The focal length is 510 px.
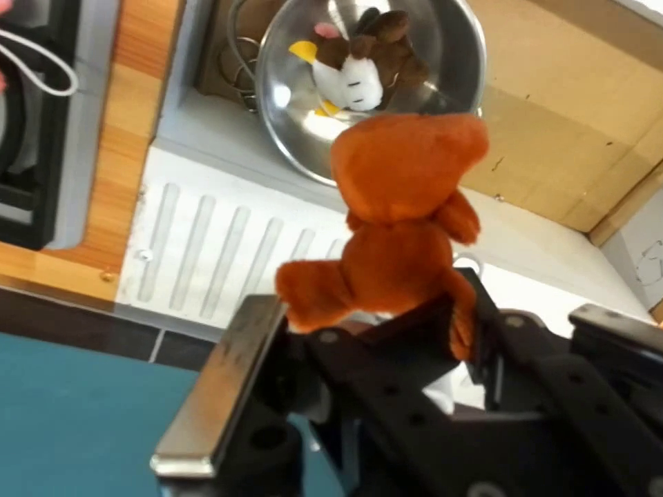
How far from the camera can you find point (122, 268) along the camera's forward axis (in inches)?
11.47

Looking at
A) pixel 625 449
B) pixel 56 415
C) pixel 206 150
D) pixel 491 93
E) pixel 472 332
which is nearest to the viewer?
pixel 625 449

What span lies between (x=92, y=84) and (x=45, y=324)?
14.1 centimetres

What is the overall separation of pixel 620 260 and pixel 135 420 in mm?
333

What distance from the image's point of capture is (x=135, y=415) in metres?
0.234

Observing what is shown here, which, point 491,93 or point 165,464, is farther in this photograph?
point 491,93

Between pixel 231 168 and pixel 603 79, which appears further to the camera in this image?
pixel 603 79

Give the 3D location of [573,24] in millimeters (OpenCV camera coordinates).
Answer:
(144, -134, 291)

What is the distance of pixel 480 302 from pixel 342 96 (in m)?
0.183

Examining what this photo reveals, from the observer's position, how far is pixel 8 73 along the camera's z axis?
203mm

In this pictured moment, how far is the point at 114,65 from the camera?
226mm

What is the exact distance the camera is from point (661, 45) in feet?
0.959

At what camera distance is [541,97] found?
321 mm

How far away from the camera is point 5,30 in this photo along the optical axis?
0.625ft

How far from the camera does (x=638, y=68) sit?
0.304 m

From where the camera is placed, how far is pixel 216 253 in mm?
285

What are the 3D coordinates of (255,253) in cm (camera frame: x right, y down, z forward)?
(-4.1, 0.3, 28.5)

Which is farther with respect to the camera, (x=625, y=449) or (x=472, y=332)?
(x=472, y=332)

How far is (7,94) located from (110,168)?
2.12 inches

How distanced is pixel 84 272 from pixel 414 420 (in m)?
0.256

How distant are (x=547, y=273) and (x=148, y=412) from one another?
0.783 feet

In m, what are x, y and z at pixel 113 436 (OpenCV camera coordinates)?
(-0.092, 0.080, 0.223)

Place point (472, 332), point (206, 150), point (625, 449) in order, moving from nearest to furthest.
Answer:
point (625, 449), point (472, 332), point (206, 150)
